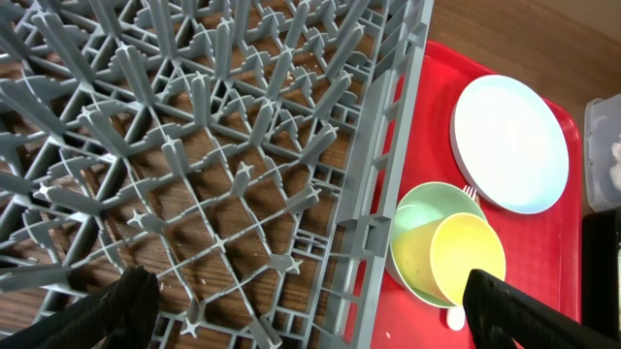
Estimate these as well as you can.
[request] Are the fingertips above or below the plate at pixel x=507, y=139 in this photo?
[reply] Below.
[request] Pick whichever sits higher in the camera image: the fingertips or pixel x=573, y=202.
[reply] Pixel x=573, y=202.
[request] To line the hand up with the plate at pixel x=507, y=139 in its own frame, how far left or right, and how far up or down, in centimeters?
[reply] Right by 26.1 cm, down by 6.7 cm.
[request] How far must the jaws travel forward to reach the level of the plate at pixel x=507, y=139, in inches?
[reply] 12.8 in.
